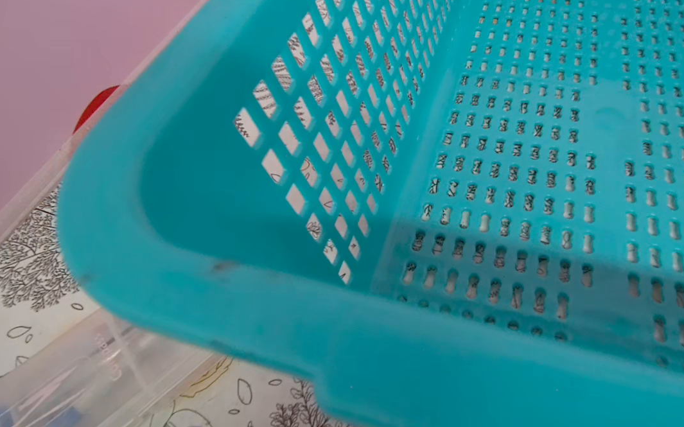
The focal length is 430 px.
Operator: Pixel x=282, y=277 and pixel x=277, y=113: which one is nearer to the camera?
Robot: Pixel x=282, y=277
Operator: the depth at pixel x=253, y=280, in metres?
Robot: Roughly 0.075 m
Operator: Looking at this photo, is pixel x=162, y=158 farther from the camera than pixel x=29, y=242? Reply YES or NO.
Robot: NO
